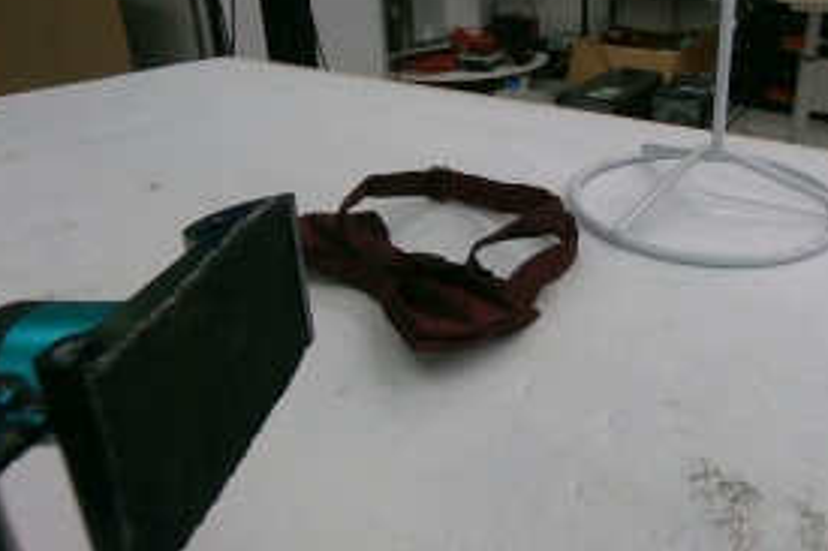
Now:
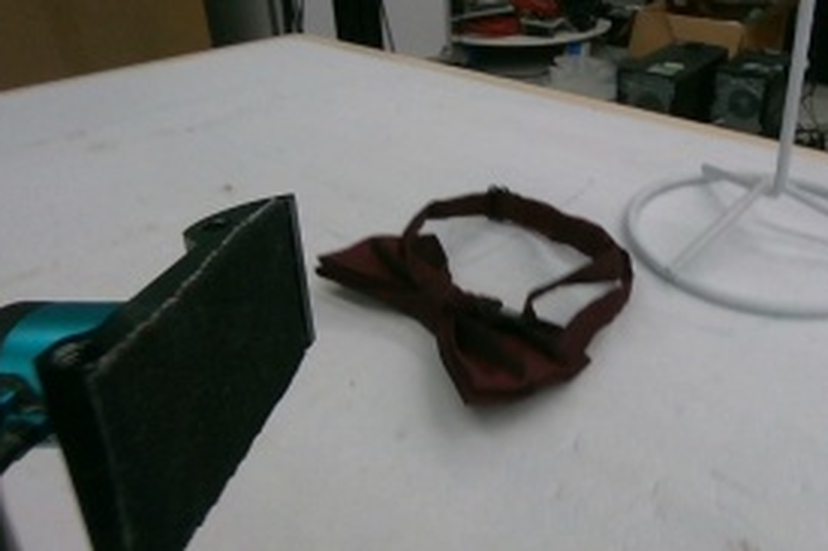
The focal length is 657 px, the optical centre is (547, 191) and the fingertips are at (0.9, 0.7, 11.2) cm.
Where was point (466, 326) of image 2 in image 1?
[409, 283]
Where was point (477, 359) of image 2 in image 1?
[422, 310]
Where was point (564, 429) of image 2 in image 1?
[516, 375]
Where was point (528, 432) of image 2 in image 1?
[478, 379]
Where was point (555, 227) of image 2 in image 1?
[498, 199]
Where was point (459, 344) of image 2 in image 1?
[403, 298]
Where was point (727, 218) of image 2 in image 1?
[666, 183]
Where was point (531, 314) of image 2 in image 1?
[475, 263]
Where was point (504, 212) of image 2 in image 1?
[446, 191]
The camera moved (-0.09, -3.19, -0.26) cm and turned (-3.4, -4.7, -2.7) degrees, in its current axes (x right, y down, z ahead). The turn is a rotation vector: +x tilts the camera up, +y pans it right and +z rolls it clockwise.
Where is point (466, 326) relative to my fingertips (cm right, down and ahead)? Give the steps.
Same point in image 1: (409, 283)
Lens distortion: small
With the camera's turn undone = (409, 283) rotated by (3.4, 4.7, 2.7) degrees = (462, 237)
Parallax in y = 237 - 326 = -89 px
Pixels from centre = 237 - 191 = 46 px
Depth = (focal length * move down - pixels from centre * move ahead) / parallax = (657 * (-3.19) - 46 * (-0.26)) / (-89) = (-2095.83 - (-11.96)) / (-89) = -2083.87 / (-89) = 23.4 cm
Right of the camera = (x - centre x) * depth / focal length = (466 - 547) * 23.4 / 657 = -2.9 cm
Down from the camera = (y - centre y) * depth / focal length = (326 - 191) * 23.4 / 657 = 4.8 cm
From the fingertips = (right, down, depth) - fingertips = (-2.9, 4.8, 23.4) - (0.9, 0.7, 11.2) = (-3.8, 4.1, 12.2) cm
Between the fingers? no
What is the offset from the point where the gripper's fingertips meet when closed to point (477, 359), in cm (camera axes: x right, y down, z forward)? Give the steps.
Same point in image 1: (422, 310)
Lens distortion: small
With the camera's turn undone = (422, 310) rotated by (3.4, 4.7, 2.7) degrees = (474, 264)
Parallax in y = 264 - 359 = -95 px
Pixels from centre = 264 - 191 = 73 px
Depth = (focal length * move down - pixels from centre * move ahead) / parallax = (657 * (-3.19) - 73 * (-0.26)) / (-95) = (-2095.83 - (-18.98)) / (-95) = -2076.85 / (-95) = 21.9 cm
Right of the camera = (x - centre x) * depth / focal length = (477 - 547) * 21.9 / 657 = -2.3 cm
Down from the camera = (y - centre y) * depth / focal length = (359 - 191) * 21.9 / 657 = 5.6 cm
From the fingertips = (right, down, depth) - fingertips = (-2.3, 5.6, 21.9) - (0.9, 0.7, 11.2) = (-3.2, 4.9, 10.7) cm
Between the fingers? no
